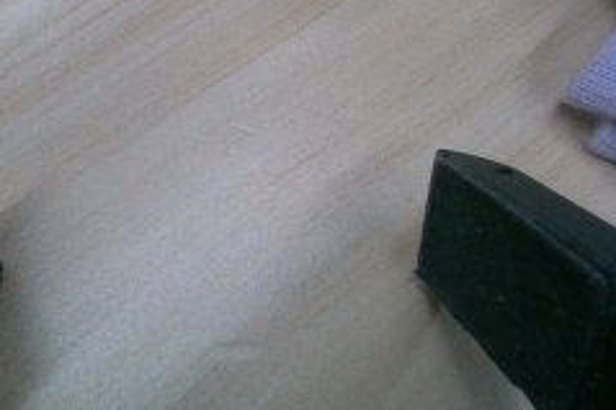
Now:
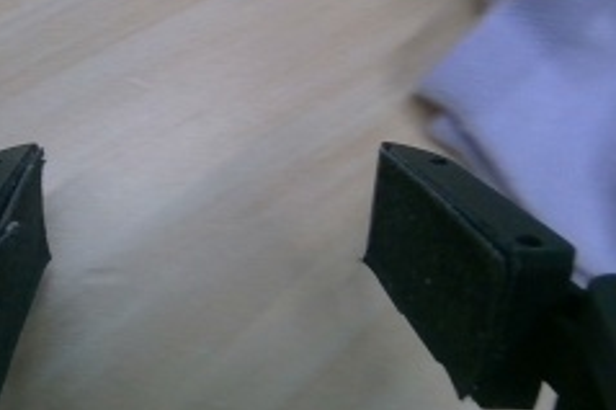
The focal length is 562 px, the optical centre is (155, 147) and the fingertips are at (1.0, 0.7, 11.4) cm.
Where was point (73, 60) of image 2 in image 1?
[169, 110]
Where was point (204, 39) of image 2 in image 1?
[307, 73]
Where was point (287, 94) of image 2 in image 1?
[409, 121]
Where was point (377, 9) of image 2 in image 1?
[493, 17]
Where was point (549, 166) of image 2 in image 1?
out of view
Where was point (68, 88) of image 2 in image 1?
[167, 141]
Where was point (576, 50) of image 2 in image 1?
out of view
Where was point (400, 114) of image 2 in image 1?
[548, 129]
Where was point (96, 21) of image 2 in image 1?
[188, 67]
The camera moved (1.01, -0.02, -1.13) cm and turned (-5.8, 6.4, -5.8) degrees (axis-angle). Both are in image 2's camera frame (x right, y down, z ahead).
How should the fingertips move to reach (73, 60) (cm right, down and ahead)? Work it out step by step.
In image 1: (169, 110)
Lens distortion: small
Without the rotation = (169, 110) rotated by (5.8, -6.4, 5.8) degrees = (113, 51)
Disparity in x = 113 − 73 = 40 px
Pixels from centre = 113 − 155 = -42 px
Depth = (focal length × move right − pixels from centre × move ahead) ÷ disparity = (562 × 1.01 − (-42) × (-1.13)) ÷ 40 = (567.62 − 47.46) ÷ 40 = 520.16 ÷ 40 = 13.0 cm
Right of the camera = (x − centre x) × depth ÷ focal length = (73 − 155) × 13.0 ÷ 562 = -1.9 cm
Down from the camera = (y − centre y) × depth ÷ focal length = (60 − 147) × 13.0 ÷ 562 = -2.0 cm
Offset = (right, down, depth) − fingertips = (-1.9, -2.0, 13.0) − (1.0, 0.7, 11.4) = (-2.9, -2.7, 1.6) cm
Would closing now pinch that exact spot? no
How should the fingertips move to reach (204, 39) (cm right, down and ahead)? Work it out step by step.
In image 1: (307, 73)
Lens distortion: small
Without the rotation = (307, 73) rotated by (5.8, -6.4, 5.8) degrees = (253, 29)
Disparity in x = 253 − 204 = 49 px
Pixels from centre = 253 − 155 = 98 px
Depth = (focal length × move right − pixels from centre × move ahead) ÷ disparity = (562 × 1.01 − 98 × (-1.13)) ÷ 49 = (567.62 − (-110.74)) ÷ 49 = 678.36 ÷ 49 = 13.8 cm
Right of the camera = (x − centre x) × depth ÷ focal length = (204 − 155) × 13.8 ÷ 562 = 1.2 cm
Down from the camera = (y − centre y) × depth ÷ focal length = (39 − 147) × 13.8 ÷ 562 = -2.7 cm
Offset = (right, down, depth) − fingertips = (1.2, -2.7, 13.8) − (1.0, 0.7, 11.4) = (0.2, -3.4, 2.4) cm
Would closing now pinch that exact spot? no
